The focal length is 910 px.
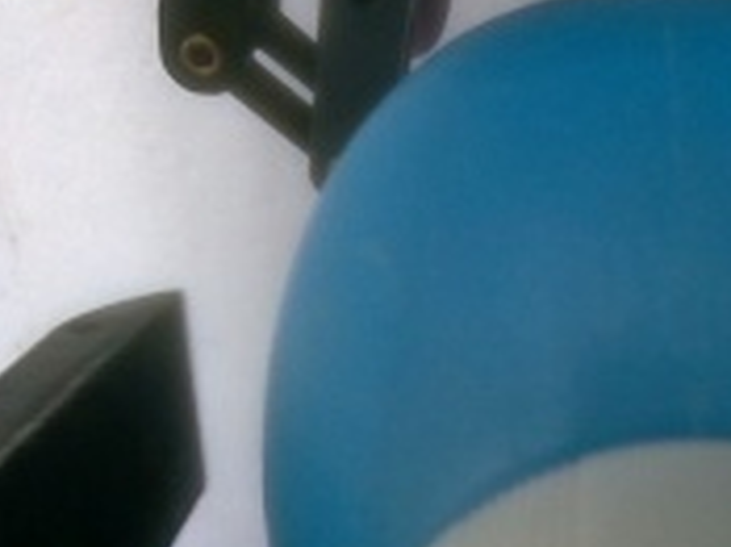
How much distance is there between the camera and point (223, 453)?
0.297 metres

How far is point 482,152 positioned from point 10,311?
0.837 feet

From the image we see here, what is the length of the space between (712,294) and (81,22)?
0.784ft

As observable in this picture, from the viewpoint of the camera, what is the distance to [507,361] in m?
0.070

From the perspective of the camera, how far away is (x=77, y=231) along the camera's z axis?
287mm

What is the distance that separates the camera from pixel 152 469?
3.85 inches

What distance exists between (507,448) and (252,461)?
237 mm

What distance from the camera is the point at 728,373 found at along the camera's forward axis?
0.065m

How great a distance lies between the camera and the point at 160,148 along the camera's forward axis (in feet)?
0.898

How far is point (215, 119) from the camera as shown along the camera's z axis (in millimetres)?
268

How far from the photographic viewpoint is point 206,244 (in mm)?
279

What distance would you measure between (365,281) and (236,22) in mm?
50

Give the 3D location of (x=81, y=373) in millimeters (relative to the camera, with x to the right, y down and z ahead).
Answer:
(-26, 9, 86)

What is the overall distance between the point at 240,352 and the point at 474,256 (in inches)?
8.64

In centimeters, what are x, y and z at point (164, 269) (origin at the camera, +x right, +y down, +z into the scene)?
(-5.9, -0.1, 28.4)

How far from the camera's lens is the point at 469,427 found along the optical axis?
6.9cm

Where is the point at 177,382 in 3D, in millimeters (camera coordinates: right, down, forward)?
(-20, 12, 104)
